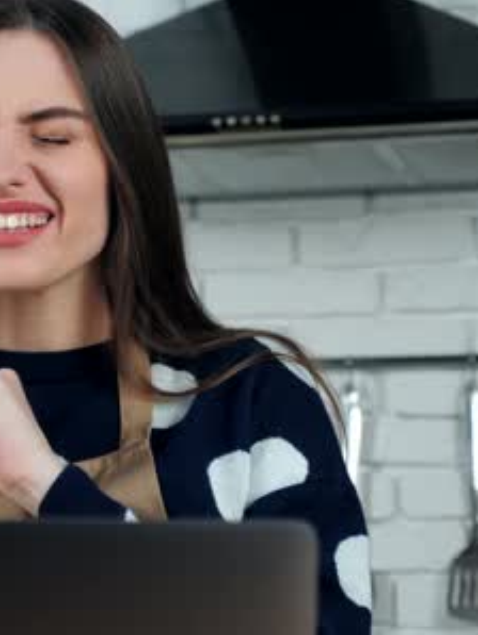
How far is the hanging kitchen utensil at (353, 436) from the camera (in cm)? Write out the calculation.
Opposite edges: (354, 381), (358, 488)
Real size ≈ 17.1 cm
Size in the image = √((358 − 354)² + (488 − 381)²) = 107 px
Focal length ≈ 1910 px
Depth = focal length × real size ÷ size in the image = 1910 × 17.1 ÷ 107 = 305.2 cm
